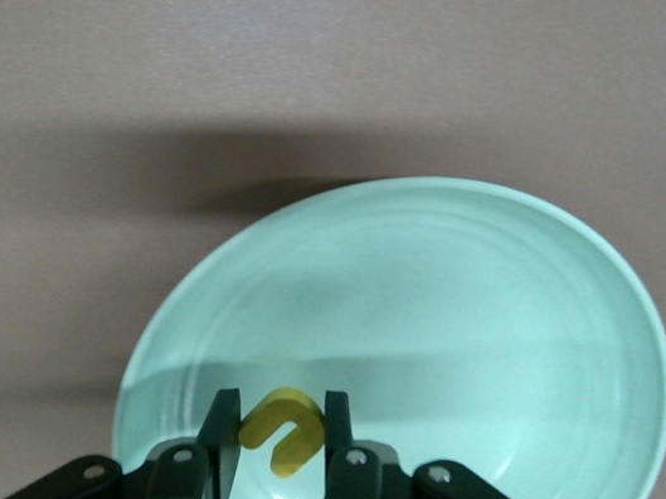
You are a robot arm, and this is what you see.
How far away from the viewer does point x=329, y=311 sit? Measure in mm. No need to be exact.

176 millimetres.

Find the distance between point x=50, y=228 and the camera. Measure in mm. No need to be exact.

163 millimetres.

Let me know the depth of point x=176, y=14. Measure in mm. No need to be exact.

149 millimetres.

